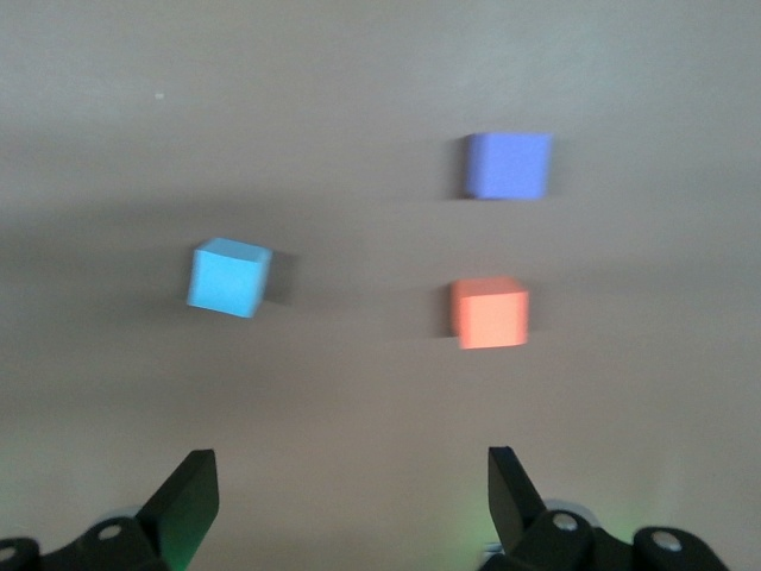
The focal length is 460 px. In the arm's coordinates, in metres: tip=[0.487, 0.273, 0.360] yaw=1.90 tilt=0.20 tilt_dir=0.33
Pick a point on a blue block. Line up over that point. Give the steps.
Blue block: at (508, 163)
Spot straight below the gripper: (369, 238)
Offset right in the image ~ 0.133 m
Offset up in the image ~ 0.082 m
Image right, in the arm's axes = (cos(yaw), sin(yaw)) = (cos(1.90), sin(1.90)) = (-0.323, 0.946)
Image up, in the arm's axes = (-sin(yaw), cos(yaw)) = (-0.946, -0.323)
Move = offset right * image right + offset up * image up = 0.133 * (-0.323, 0.946) + 0.082 * (-0.946, -0.323) = (-0.121, 0.099) m
Target = tip + move = (0.487, 0.273) + (-0.121, 0.099) = (0.366, 0.372) m
Distance to move = sqrt((-0.121)**2 + 0.099**2) = 0.156 m
Lined up to begin with (within 0.02 m)? 0.156 >= 0.02, so no
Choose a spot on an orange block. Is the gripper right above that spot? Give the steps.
Orange block: at (490, 306)
Spot straight below the gripper: (369, 238)
Offset right in the image ~ 0.126 m
Offset up in the image ~ -0.063 m
Image right, in the arm's axes = (cos(yaw), sin(yaw)) = (cos(1.90), sin(1.90)) = (-0.323, 0.946)
Image up, in the arm's axes = (-sin(yaw), cos(yaw)) = (-0.946, -0.323)
Move = offset right * image right + offset up * image up = 0.126 * (-0.323, 0.946) + (-0.063) * (-0.946, -0.323) = (0.019, 0.140) m
Target = tip + move = (0.487, 0.273) + (0.019, 0.140) = (0.506, 0.413) m
Distance to move = sqrt(0.019**2 + 0.140**2) = 0.141 m
Lined up (within 0.02 m)? 0.141 >= 0.02, so no
